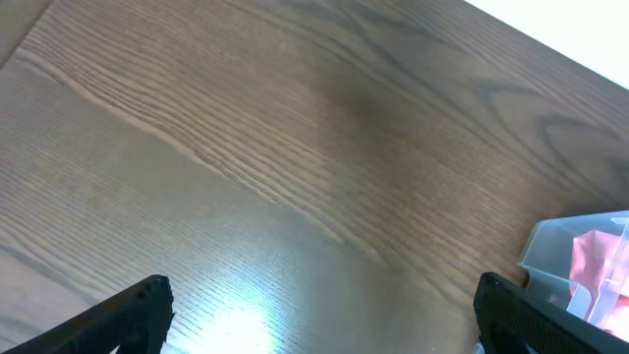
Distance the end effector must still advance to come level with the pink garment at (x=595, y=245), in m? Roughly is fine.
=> 0.19 m more.
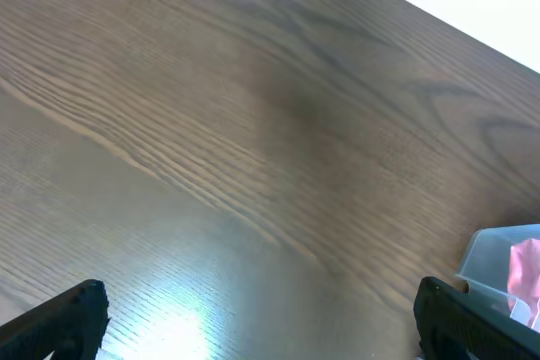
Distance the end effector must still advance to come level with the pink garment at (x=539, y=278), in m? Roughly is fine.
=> 0.17 m more.
